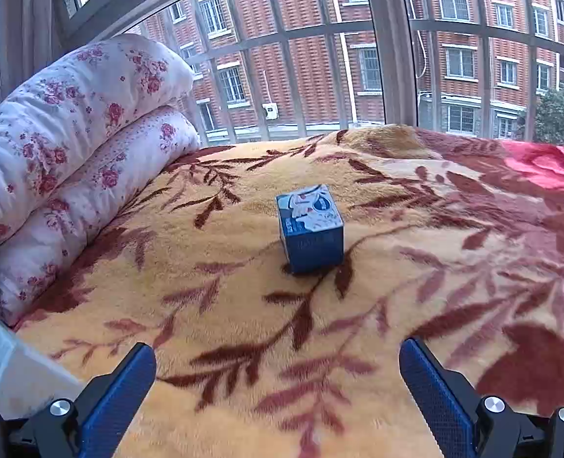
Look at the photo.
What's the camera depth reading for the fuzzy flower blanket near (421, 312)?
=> about 0.227 m
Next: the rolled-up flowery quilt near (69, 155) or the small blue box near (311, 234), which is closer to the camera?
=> the small blue box
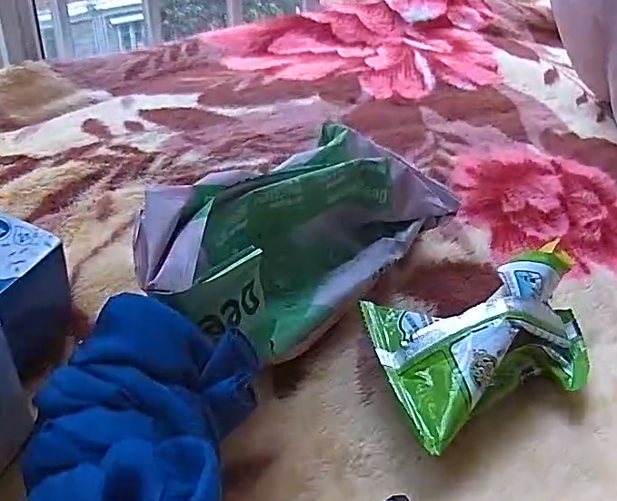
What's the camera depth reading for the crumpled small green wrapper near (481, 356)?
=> about 0.216 m
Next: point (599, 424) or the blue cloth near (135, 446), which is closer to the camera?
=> the blue cloth near (135, 446)
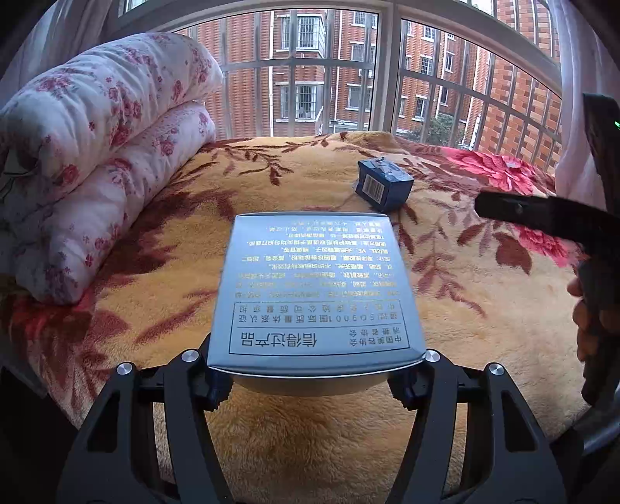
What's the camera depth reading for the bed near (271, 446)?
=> about 0.105 m
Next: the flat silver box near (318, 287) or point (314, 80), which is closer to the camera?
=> the flat silver box near (318, 287)
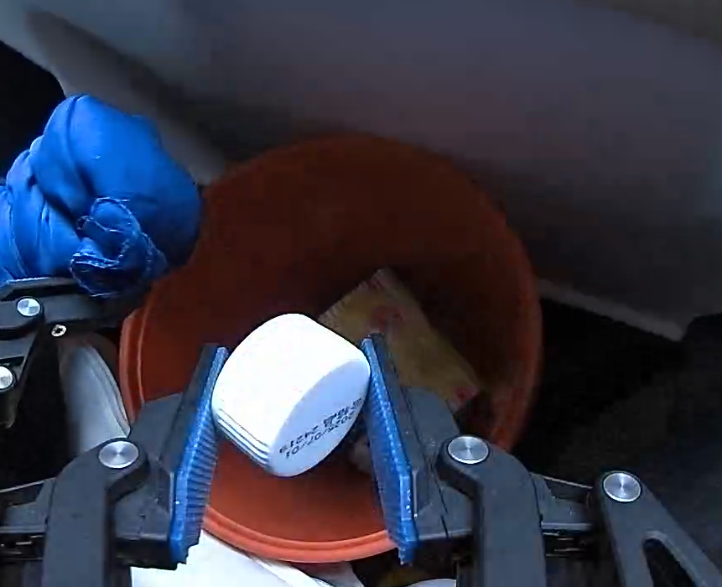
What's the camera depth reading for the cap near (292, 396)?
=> about 0.093 m
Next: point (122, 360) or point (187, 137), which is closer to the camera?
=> point (122, 360)
